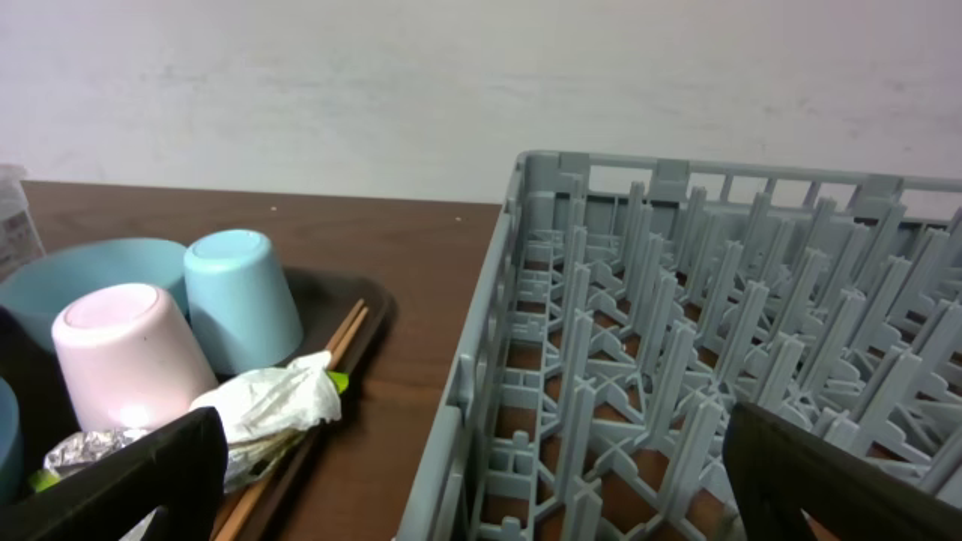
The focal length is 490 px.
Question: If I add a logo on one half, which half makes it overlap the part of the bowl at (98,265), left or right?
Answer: Left.

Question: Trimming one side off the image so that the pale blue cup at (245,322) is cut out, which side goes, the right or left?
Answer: Left.

